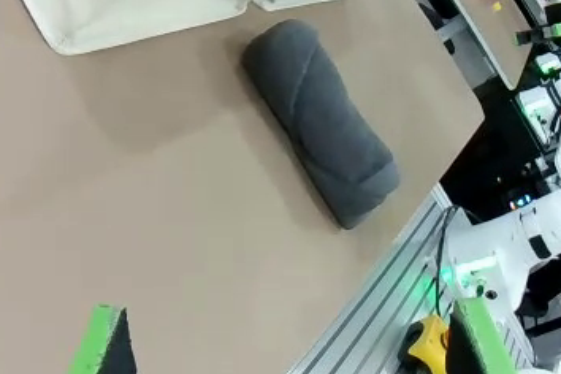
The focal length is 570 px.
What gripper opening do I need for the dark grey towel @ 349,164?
7.2 centimeters
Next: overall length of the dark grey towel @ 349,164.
20.7 centimeters
